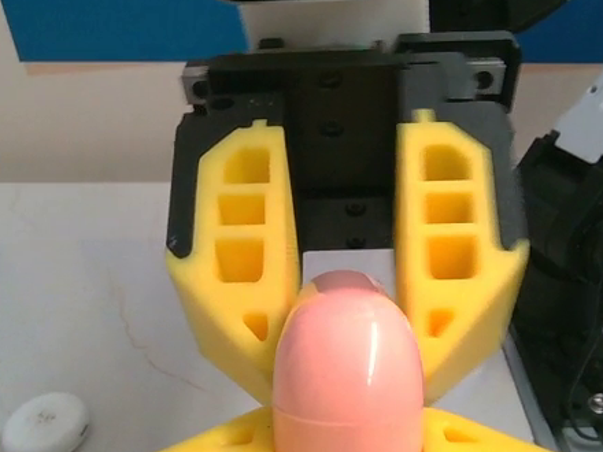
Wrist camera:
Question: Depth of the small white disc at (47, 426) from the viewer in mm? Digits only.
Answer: 344

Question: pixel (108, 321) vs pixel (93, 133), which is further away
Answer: pixel (93, 133)

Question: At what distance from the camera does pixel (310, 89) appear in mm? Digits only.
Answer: 144

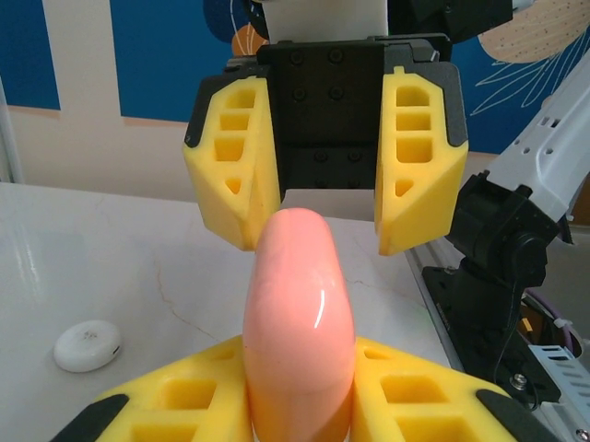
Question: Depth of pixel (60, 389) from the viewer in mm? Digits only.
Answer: 274

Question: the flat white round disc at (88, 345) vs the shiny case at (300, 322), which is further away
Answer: flat white round disc

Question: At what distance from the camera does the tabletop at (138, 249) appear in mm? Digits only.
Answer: 473

